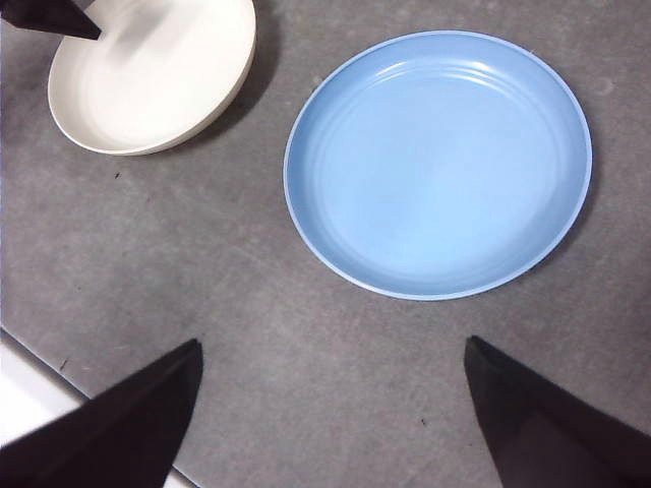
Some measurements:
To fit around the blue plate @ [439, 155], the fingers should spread 197 millimetres.
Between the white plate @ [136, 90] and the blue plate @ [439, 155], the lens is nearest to the blue plate.
